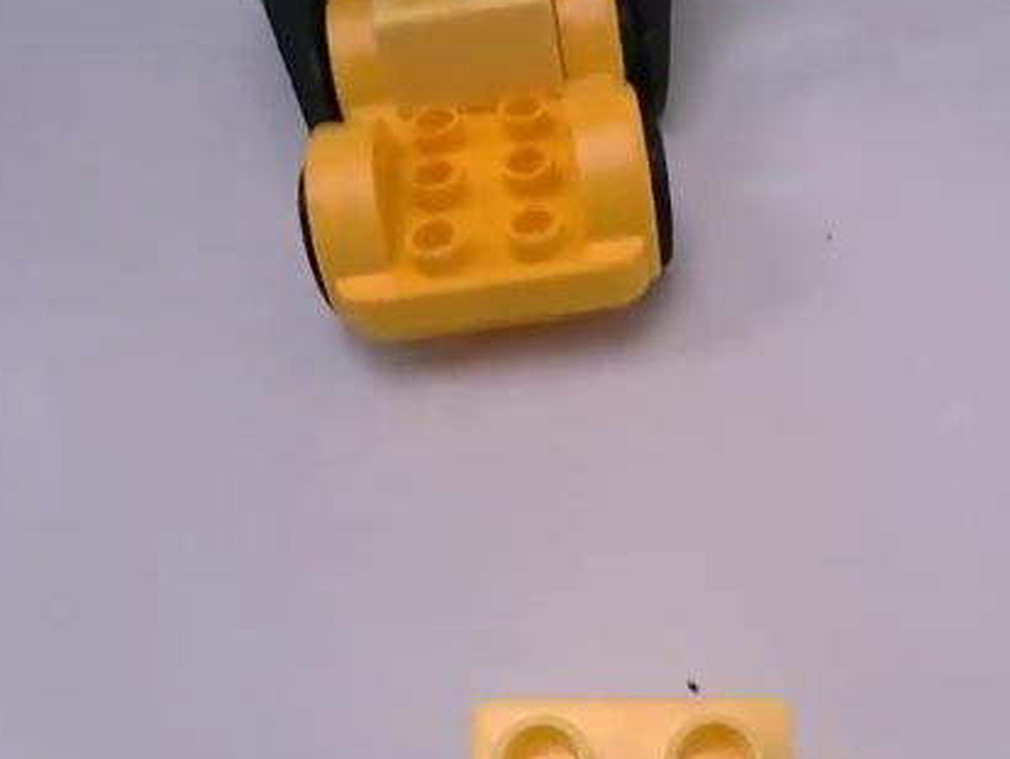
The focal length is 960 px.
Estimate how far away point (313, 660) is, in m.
0.140
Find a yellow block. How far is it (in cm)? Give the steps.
Location: (457, 218)
Opposite edges: (312, 233), (651, 188)
Apparent size = √((651 − 312)² + (233 − 188)²) = 342 px
True size ≈ 5.5 cm
Distance = focal length × true size / apparent size = 960 × 5.5 / 342 = 15.4 cm
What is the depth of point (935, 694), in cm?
12.9
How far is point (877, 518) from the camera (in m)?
0.146
